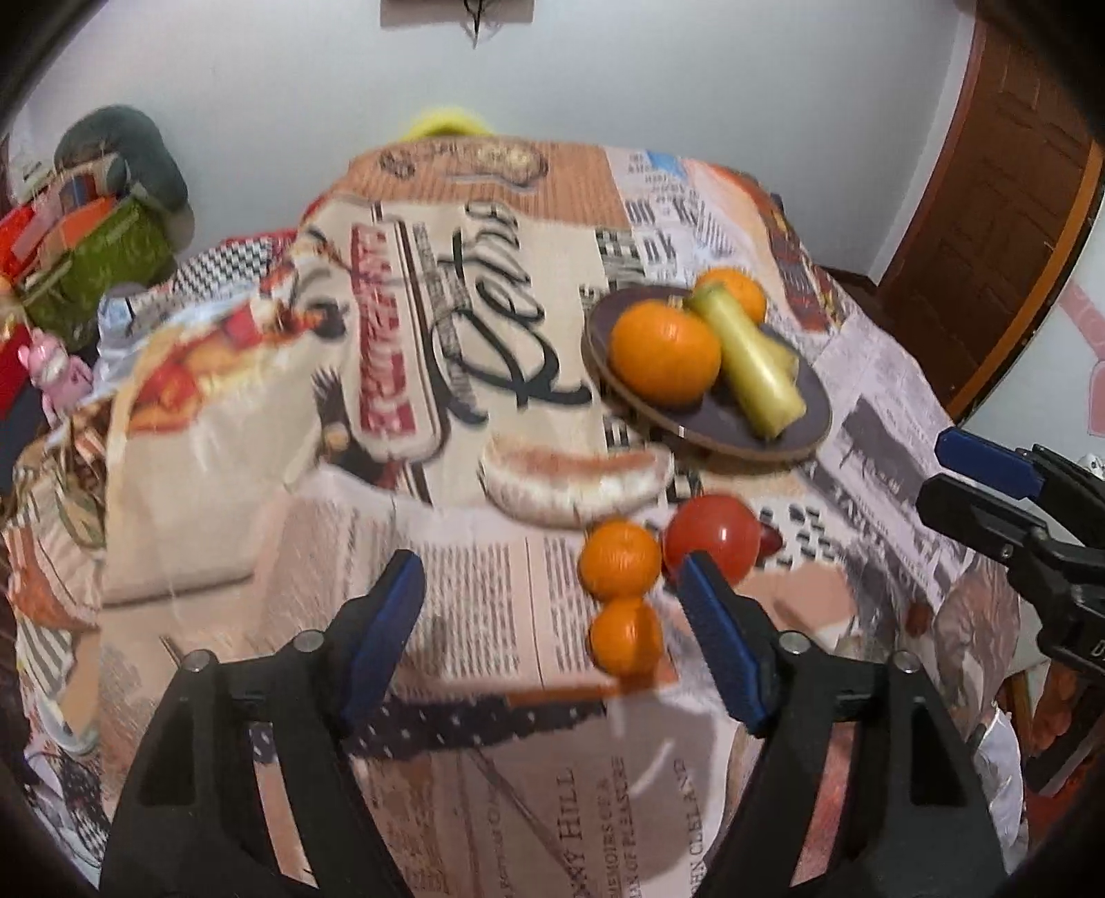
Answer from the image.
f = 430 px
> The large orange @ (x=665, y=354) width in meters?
It measures about 0.067 m.
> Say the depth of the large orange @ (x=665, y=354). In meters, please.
About 0.224 m from the camera.
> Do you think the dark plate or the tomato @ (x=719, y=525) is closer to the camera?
the tomato
